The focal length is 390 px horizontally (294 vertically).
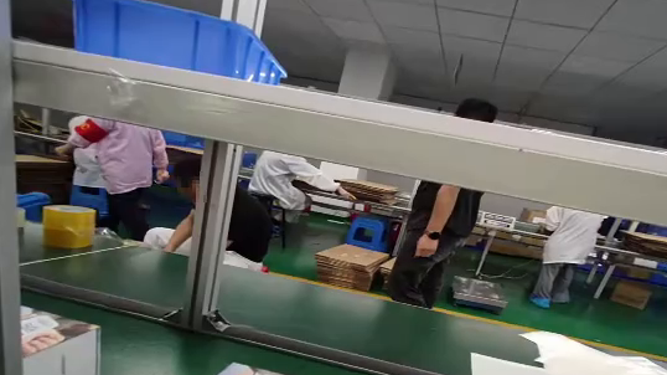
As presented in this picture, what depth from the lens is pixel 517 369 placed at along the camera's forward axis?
25.69 inches

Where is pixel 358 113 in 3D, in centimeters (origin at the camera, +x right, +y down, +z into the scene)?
(1.9, -6.3, 27.8)

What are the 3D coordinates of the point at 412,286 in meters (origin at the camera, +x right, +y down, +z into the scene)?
(0.368, 0.611, 1.729)

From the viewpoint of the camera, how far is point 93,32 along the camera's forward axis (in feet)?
1.23

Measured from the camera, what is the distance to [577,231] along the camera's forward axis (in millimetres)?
3032

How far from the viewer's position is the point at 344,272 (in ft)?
10.00

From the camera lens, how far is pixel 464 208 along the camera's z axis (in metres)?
1.68

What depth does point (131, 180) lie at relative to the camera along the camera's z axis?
326.7 cm

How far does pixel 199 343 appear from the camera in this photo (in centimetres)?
71.8

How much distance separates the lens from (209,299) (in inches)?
28.70

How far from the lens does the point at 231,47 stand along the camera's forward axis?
0.37 metres

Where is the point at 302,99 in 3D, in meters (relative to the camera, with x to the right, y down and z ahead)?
(-0.017, -0.076, 0.290)
